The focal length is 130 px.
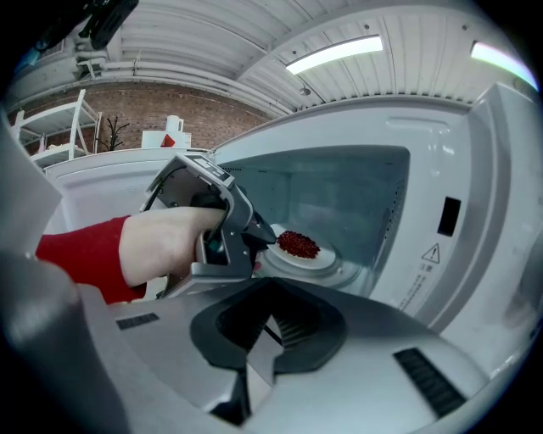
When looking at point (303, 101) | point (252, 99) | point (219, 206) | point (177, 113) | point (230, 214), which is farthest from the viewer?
point (303, 101)

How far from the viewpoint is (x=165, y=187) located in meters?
0.122

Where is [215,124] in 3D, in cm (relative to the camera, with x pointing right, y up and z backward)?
(-87.8, 141.3, -167.8)

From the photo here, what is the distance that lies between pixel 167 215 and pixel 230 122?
7.763ft

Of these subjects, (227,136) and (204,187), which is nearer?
(204,187)

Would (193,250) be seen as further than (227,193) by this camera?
No

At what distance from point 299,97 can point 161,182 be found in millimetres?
2943

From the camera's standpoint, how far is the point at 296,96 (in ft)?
6.287

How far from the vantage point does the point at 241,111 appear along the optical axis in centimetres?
184.5

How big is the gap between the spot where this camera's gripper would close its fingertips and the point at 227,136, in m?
2.304

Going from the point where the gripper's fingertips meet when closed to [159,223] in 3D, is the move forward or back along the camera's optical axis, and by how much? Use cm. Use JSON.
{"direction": "back", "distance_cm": 2.7}

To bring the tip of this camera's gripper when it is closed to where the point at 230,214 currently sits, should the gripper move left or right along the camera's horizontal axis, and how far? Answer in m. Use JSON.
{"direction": "left", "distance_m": 0.031}

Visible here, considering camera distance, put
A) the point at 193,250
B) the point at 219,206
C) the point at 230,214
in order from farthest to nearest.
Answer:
the point at 219,206 > the point at 230,214 > the point at 193,250

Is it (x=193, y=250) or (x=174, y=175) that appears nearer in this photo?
(x=193, y=250)

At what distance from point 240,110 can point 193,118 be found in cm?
81.0

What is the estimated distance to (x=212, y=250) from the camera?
0.097m

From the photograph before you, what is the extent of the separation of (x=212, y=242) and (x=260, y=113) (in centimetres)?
277.7

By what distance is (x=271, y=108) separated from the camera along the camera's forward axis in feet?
6.545

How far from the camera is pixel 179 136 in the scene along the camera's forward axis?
1.005 m

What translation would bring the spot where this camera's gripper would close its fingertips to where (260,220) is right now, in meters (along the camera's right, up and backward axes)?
(-0.009, 0.043, -0.073)

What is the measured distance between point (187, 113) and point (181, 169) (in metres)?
2.199

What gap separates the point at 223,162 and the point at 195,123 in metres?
2.105

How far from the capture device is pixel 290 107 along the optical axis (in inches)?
90.70

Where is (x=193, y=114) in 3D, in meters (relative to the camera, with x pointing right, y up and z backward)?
(-1.157, 1.470, -1.418)

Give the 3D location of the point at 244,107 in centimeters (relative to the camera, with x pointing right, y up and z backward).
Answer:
(-47.8, 188.8, -185.2)

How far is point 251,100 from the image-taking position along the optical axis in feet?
5.680

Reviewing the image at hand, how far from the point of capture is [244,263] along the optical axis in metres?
0.103
